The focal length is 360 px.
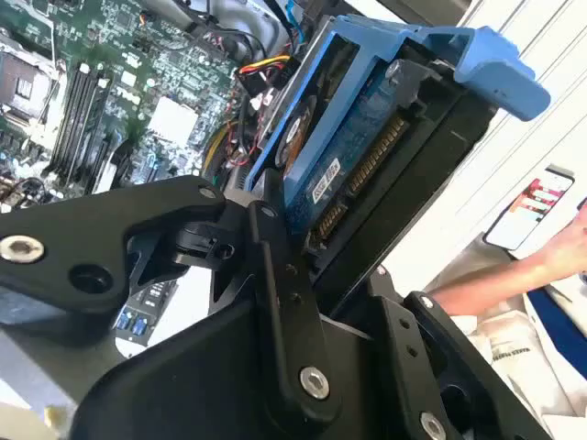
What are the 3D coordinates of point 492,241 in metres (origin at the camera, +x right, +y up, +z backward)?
(0.370, -0.040, -0.666)

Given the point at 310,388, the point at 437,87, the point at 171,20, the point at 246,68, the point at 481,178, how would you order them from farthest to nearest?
the point at 481,178
the point at 171,20
the point at 246,68
the point at 437,87
the point at 310,388

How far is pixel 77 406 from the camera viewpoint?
0.182 feet

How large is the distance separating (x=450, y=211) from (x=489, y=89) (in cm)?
46.5

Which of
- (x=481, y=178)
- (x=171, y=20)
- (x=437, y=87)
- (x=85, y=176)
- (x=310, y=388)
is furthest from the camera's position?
(x=481, y=178)

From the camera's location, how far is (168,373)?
0.198 ft

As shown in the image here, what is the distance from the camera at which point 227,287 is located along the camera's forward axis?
0.355 feet

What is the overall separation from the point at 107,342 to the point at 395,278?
1.791 feet

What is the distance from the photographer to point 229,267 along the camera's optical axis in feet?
0.36

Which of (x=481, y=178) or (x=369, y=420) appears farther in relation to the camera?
(x=481, y=178)

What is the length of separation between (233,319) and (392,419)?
0.123ft

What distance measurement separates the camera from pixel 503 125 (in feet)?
1.48

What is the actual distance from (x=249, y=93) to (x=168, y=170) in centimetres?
22.5

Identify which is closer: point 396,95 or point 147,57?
point 396,95

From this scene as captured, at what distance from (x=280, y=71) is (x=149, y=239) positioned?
0.559 ft

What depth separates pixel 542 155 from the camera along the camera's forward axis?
0.47 meters

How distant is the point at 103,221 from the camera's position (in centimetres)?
7.7

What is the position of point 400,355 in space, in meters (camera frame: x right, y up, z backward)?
(0.024, -0.031, -0.082)

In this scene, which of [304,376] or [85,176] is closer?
[304,376]

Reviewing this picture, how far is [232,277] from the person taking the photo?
0.11 meters

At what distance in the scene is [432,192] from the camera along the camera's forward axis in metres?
0.10

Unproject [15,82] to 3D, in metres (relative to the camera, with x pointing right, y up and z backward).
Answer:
(-0.303, 0.150, -0.391)

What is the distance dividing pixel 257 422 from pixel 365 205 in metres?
0.06
